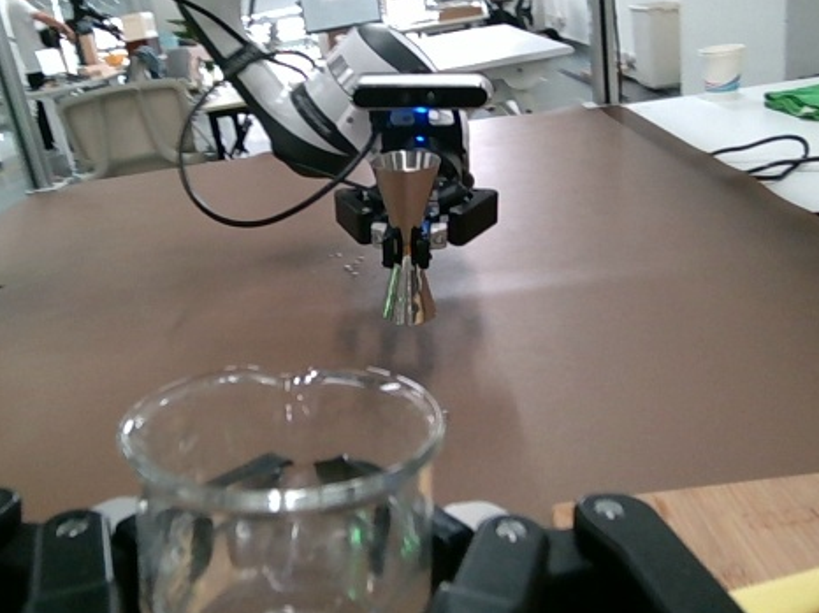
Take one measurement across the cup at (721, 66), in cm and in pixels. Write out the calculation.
Physical size ≈ 8.3 cm
Endpoints: (721, 46), (721, 93)
Size in the image = 93 − 46 = 47 px
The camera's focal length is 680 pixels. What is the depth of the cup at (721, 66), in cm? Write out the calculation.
Depth = focal length × physical size / size in the image = 680 × 8.3 / 47 = 120.1 cm
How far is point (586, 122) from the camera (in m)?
1.192
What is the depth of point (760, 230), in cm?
65.3
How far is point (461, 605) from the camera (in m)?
0.095
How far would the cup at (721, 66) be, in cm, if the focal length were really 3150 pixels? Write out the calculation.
Depth = focal length × physical size / size in the image = 3150 × 8.3 / 47 = 556.3 cm
